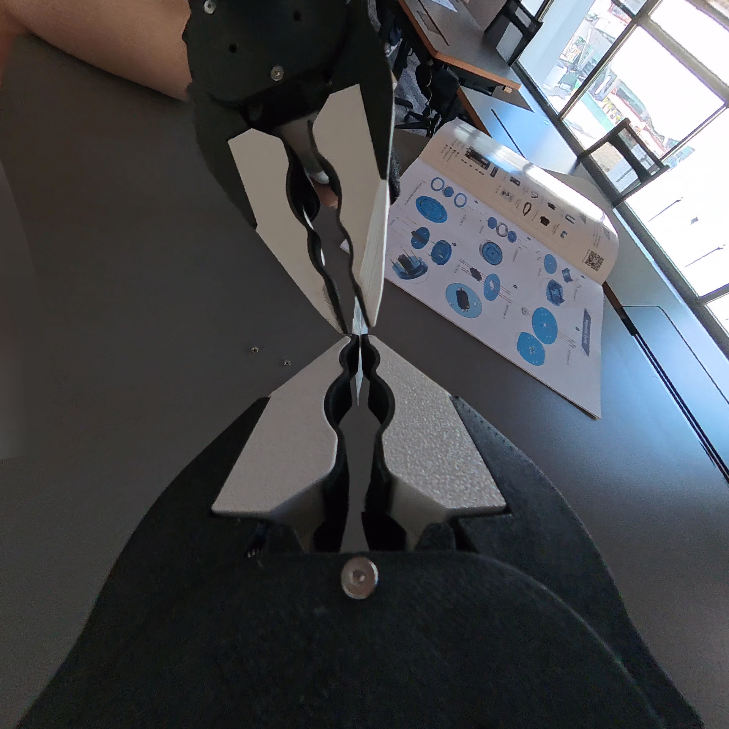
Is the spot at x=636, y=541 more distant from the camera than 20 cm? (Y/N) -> Y.
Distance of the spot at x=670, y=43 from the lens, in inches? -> About 101.3 in.
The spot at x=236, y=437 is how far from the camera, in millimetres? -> About 81 mm.
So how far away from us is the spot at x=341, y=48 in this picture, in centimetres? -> About 12.9 cm.
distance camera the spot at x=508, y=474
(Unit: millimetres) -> About 71 mm.
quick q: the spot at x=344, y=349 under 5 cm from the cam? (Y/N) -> N.
